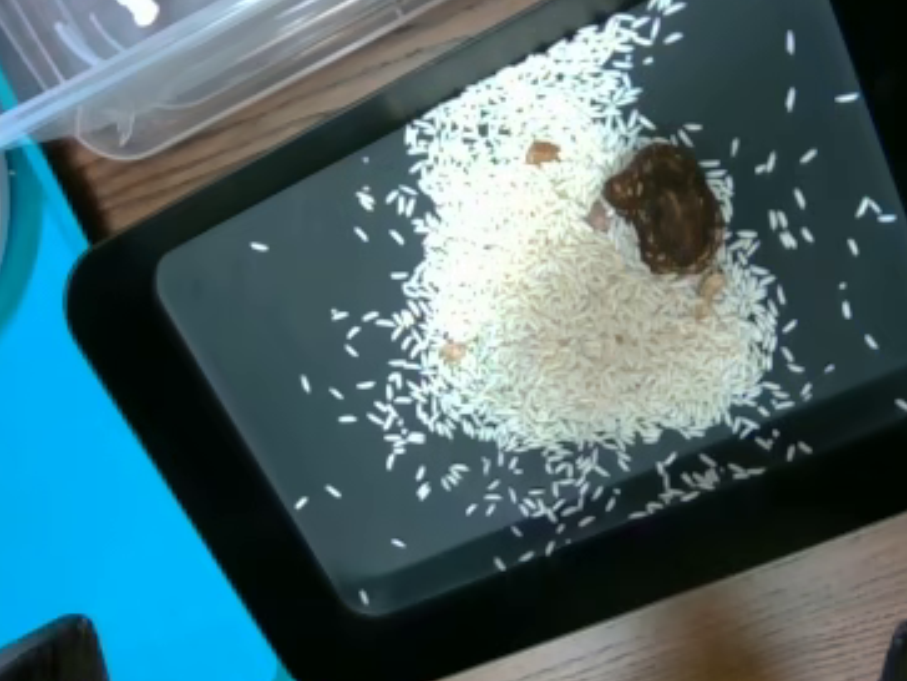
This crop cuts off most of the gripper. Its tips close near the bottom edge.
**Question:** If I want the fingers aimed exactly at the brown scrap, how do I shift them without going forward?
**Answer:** Right: 0.05 metres; up: 0.01 metres

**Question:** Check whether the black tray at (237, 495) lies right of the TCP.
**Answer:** No

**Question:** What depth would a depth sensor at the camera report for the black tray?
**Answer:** Roughly 0.31 metres

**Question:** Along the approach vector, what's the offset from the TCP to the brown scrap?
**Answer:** Roughly 0.18 metres

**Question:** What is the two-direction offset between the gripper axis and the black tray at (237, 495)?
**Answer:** Left: 0.10 metres; down: 0.10 metres

